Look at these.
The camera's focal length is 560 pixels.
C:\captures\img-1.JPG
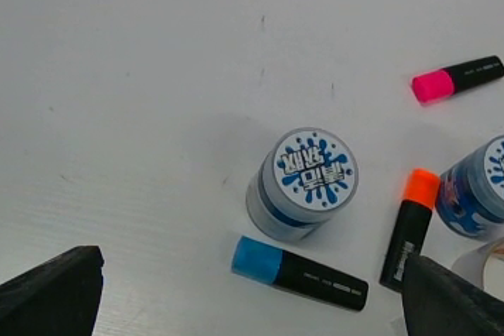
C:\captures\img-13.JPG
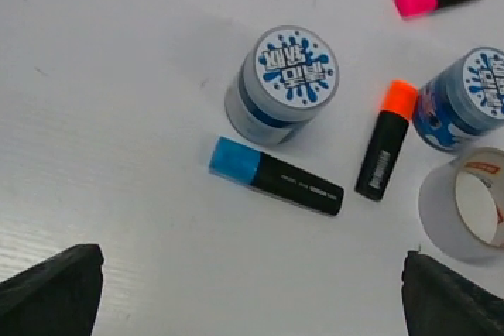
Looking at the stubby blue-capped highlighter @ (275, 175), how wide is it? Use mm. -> Approx. 25 mm
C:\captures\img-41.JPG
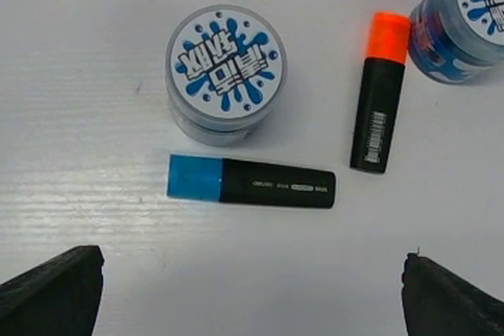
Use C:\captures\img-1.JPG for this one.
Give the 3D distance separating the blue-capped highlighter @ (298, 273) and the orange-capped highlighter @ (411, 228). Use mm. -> Approx. 105 mm
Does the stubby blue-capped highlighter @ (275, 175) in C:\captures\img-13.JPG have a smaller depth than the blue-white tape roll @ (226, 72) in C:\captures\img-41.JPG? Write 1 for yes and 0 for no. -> 0
